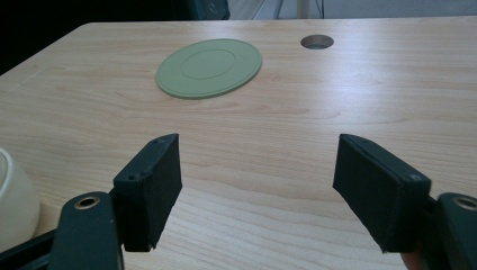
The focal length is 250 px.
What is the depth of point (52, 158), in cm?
27.9
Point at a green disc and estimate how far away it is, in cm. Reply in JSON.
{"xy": [216, 64], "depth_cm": 36.1}
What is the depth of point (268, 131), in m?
0.262
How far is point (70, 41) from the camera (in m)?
0.523
